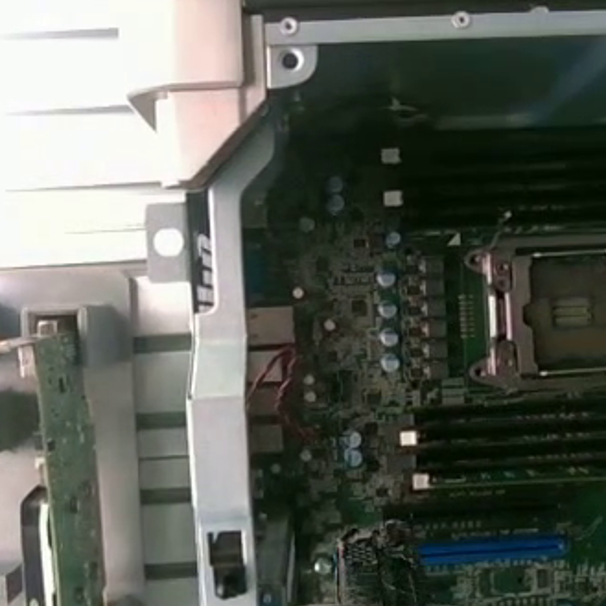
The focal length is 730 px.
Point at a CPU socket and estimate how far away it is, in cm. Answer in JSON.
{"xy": [571, 299], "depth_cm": 36.0}
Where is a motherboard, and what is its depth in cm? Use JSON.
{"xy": [547, 354], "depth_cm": 35.9}
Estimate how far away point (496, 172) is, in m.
0.356
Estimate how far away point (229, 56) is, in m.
0.204
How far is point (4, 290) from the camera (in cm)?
36.9
